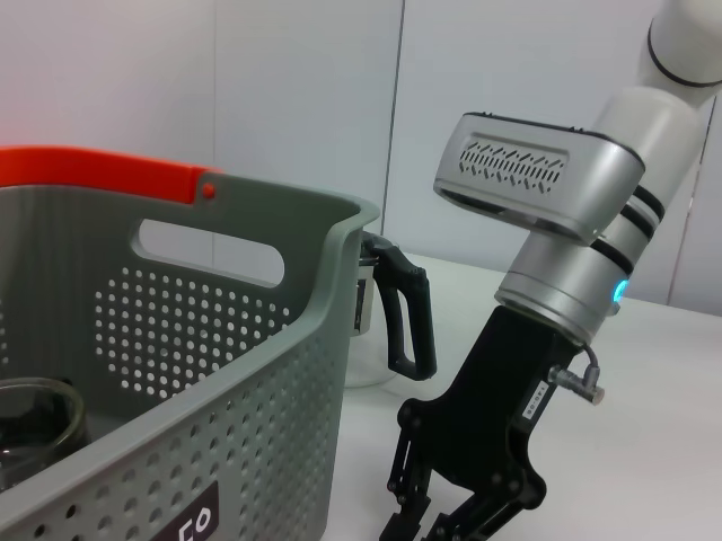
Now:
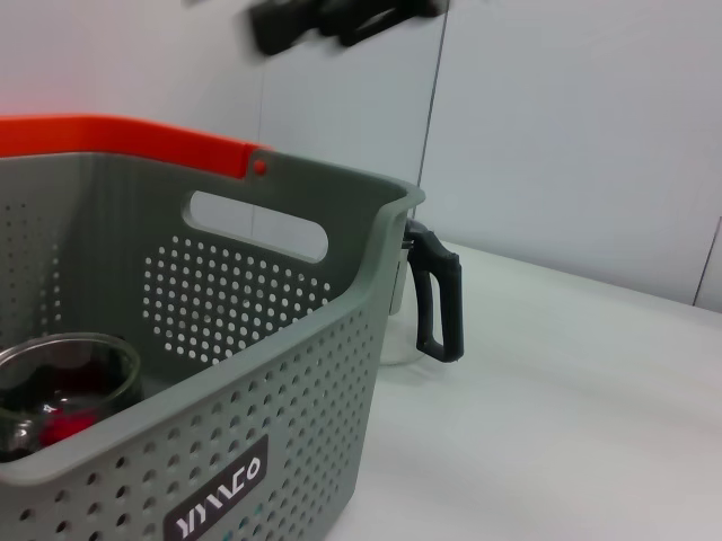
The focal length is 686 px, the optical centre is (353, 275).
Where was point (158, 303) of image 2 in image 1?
[111, 339]
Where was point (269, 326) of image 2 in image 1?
[228, 356]
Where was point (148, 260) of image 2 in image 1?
[98, 295]
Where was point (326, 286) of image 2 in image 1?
[285, 311]
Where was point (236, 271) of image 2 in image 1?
[191, 300]
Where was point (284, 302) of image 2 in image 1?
[243, 330]
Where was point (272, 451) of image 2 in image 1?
[224, 498]
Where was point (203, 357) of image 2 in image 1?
[162, 393]
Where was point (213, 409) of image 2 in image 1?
[149, 461]
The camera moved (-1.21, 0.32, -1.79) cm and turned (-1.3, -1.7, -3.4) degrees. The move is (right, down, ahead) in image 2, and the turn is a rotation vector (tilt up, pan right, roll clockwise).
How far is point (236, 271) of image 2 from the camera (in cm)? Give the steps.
Match in image 1: (191, 300)
Lens distortion: small
Corrected for the turn = (191, 300) rotated by (1.3, 1.7, 3.4) degrees = (212, 275)
Shift in x = 212 − 236 = -24 px
Pixels from centre = 212 − 353 = -141 px
Depth = (focal length × move right − pixels from centre × move ahead) ÷ shift = (686 × (-1.21) − (-141) × (-1.79)) ÷ (-24) = (-830.06 − 252.39) ÷ (-24) = -1082.45 ÷ (-24) = 45.1 cm
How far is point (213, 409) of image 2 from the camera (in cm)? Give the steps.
Match in image 1: (149, 461)
Lens distortion: small
Corrected for the turn = (149, 461) rotated by (1.3, 1.7, 3.4) degrees = (162, 431)
Shift in x = 162 − 213 = -51 px
Pixels from centre = 162 − 353 = -191 px
Depth = (focal length × move right − pixels from centre × move ahead) ÷ shift = (686 × (-1.21) − (-191) × (-1.79)) ÷ (-51) = (-830.06 − 341.89) ÷ (-51) = -1171.95 ÷ (-51) = 23.0 cm
